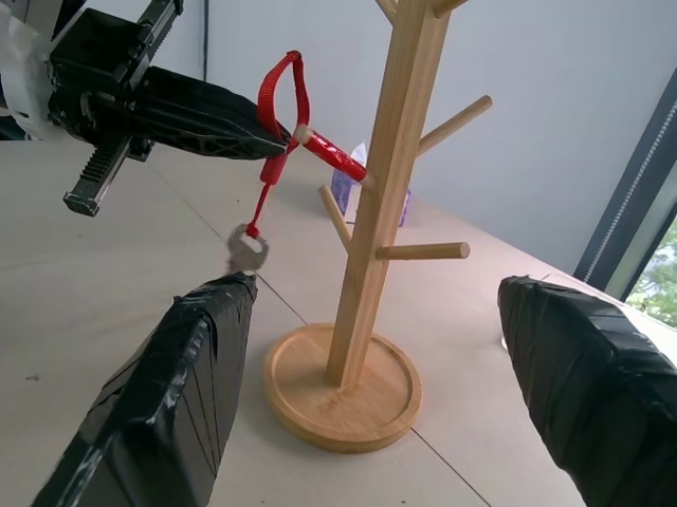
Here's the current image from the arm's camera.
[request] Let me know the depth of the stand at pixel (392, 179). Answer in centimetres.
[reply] 21.6
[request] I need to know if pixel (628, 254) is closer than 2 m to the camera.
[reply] yes
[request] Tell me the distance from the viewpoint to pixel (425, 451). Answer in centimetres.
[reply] 28.4
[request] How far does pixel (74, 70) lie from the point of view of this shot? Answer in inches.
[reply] 6.7
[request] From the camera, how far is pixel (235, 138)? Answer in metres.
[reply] 0.197
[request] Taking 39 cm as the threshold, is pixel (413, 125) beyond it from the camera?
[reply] no
